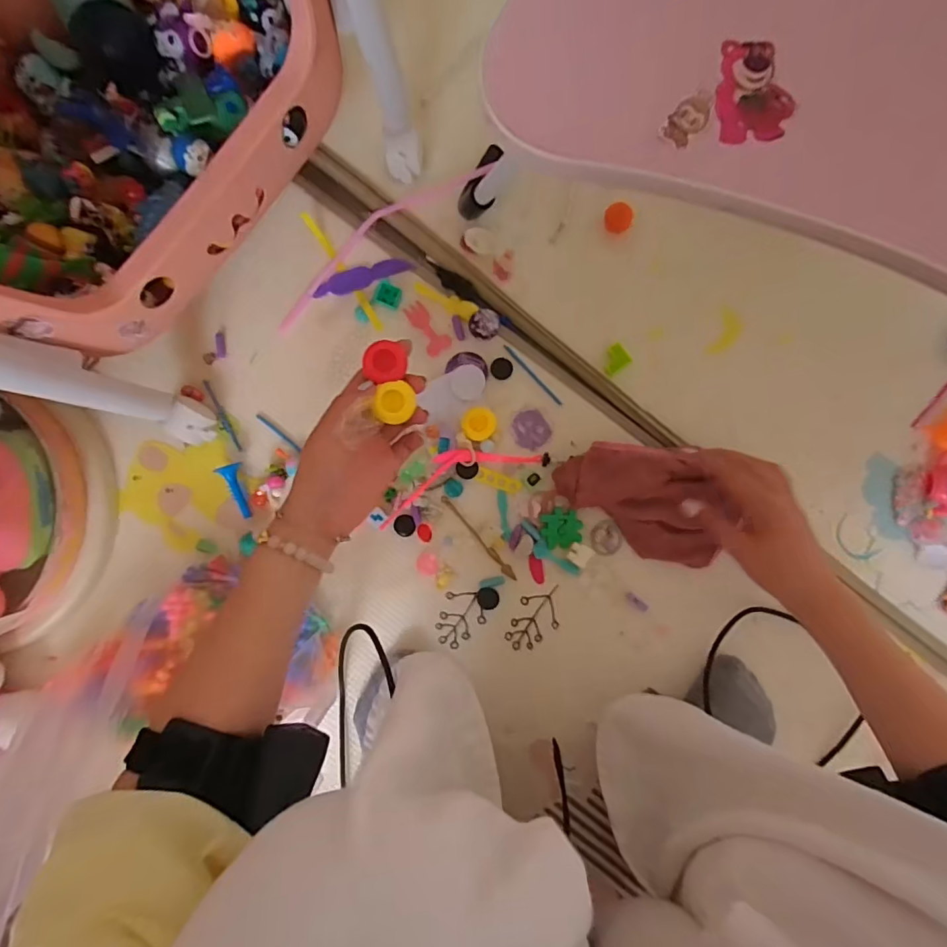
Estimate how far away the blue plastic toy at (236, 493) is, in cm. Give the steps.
Edge pixels: (220, 466), (251, 517)
Actual size ≈ 5.7 cm
Size in the image = √((251 - 220)² + (517 - 466)²) = 60 px
Focal length ≈ 510 px
Depth = focal length × actual size / size in the image = 510 × 5.7 / 60 = 48.5 cm
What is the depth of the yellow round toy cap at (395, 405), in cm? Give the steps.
Edge pixels: (394, 380), (394, 425)
Actual size ≈ 3.2 cm
Size in the image = 425 - 380 = 45 px
Depth = focal length × actual size / size in the image = 510 × 3.2 / 45 = 36.3 cm
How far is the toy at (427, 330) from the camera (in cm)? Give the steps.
Edge pixels: (413, 303), (443, 352)
Actual size ≈ 5.5 cm
Size in the image = √((443 - 413)² + (352 - 303)²) = 57 px
Depth = focal length × actual size / size in the image = 510 × 5.5 / 57 = 49.2 cm
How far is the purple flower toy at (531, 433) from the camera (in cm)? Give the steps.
Edge pixels: (531, 408), (531, 452)
Actual size ≈ 4.2 cm
Size in the image = 452 - 408 = 44 px
Depth = focal length × actual size / size in the image = 510 × 4.2 / 44 = 48.7 cm
